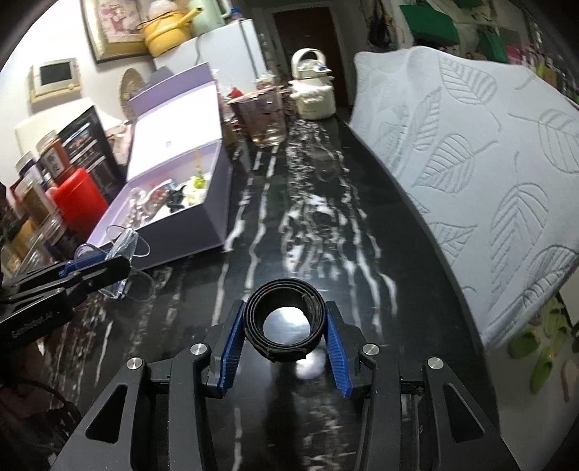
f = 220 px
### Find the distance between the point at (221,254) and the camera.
The point at (221,254) appears at a camera distance of 236 mm.

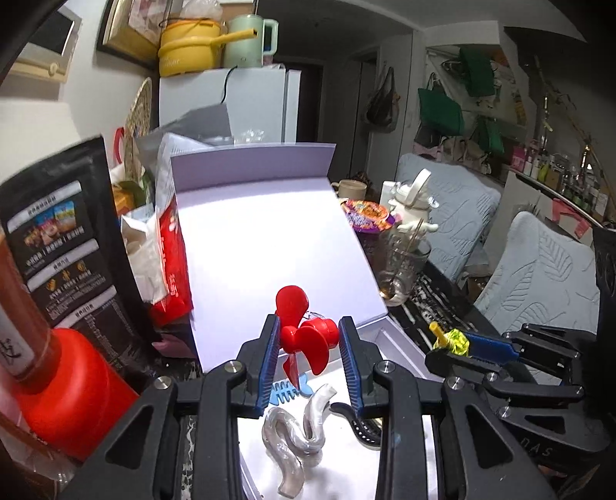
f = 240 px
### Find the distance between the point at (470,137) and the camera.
The point at (470,137) appears at a camera distance of 1654 mm.

